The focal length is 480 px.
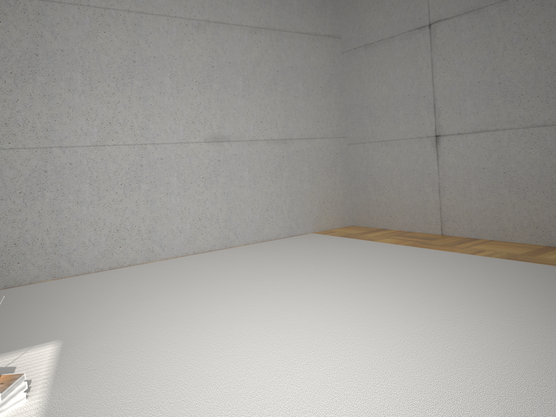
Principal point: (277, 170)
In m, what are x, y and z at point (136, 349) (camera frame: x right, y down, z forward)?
(-0.74, 0.94, 2.51)

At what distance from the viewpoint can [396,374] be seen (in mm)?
2027

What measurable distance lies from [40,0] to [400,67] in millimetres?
3801

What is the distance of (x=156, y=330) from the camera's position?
277cm

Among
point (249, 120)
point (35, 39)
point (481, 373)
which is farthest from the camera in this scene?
point (249, 120)

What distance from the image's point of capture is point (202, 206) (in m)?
5.16

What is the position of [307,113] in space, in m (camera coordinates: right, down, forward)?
(0.36, -0.71, 6.02)

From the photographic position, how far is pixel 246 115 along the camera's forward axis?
18.1 feet

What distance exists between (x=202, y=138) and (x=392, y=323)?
3160mm

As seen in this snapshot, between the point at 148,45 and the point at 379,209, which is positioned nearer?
the point at 148,45

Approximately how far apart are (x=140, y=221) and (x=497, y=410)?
12.3ft

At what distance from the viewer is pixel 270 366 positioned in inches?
86.4

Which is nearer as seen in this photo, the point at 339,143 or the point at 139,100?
the point at 139,100

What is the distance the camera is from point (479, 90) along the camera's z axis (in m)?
4.82

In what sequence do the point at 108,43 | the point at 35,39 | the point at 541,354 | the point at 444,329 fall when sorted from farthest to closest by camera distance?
the point at 108,43 → the point at 35,39 → the point at 444,329 → the point at 541,354

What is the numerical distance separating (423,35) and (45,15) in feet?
12.6

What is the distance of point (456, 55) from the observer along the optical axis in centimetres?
501

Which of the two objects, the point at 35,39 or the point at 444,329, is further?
the point at 35,39

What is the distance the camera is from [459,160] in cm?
506

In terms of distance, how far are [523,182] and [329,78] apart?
272 cm

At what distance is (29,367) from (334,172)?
14.7ft

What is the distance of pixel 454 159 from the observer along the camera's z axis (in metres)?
5.10

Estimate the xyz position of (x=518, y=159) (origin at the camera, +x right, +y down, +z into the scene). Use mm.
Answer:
(2278, -102, 4541)
